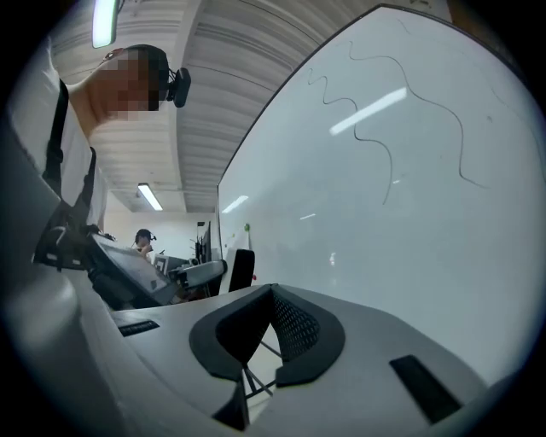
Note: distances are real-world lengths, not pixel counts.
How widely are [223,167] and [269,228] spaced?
2832 millimetres

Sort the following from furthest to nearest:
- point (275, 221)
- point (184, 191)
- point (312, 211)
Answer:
1. point (184, 191)
2. point (275, 221)
3. point (312, 211)

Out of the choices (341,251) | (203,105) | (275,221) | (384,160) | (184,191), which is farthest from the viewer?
(184,191)

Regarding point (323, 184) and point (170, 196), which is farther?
point (170, 196)

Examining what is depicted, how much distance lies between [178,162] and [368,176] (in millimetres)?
2879

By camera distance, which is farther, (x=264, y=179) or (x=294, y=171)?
(x=264, y=179)

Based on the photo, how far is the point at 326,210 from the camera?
0.874 ft

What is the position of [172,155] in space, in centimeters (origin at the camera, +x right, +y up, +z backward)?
(-169.9, 106.5, -182.2)

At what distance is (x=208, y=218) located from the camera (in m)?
4.605

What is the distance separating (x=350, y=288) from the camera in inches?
8.60

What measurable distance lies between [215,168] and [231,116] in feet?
4.487

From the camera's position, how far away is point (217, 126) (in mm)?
1759

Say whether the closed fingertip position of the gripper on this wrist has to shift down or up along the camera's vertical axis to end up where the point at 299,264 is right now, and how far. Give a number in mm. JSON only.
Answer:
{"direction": "down", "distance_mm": 72}

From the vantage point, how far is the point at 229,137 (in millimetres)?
2035

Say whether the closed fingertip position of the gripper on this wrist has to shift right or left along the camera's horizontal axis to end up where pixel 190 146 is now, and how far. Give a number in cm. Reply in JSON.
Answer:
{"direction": "left", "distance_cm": 145.6}

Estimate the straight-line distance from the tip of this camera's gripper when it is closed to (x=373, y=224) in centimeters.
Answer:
20.9

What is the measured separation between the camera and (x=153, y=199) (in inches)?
98.84

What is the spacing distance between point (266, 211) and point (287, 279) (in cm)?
23.3

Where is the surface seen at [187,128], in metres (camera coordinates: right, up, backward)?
(-1.331, 1.419, -1.629)

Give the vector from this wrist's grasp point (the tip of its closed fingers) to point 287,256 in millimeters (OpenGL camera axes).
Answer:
(55, -62, -259)

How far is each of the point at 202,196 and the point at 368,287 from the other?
14.484 feet

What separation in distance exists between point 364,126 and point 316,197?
181 mm

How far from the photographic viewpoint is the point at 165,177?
101.15 inches

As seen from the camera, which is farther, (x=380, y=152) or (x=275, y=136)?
(x=275, y=136)

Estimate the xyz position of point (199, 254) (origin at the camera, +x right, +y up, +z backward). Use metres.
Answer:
(-1.335, -0.712, -2.211)

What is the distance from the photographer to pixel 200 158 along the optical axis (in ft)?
7.690

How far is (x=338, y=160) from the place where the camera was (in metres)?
0.239
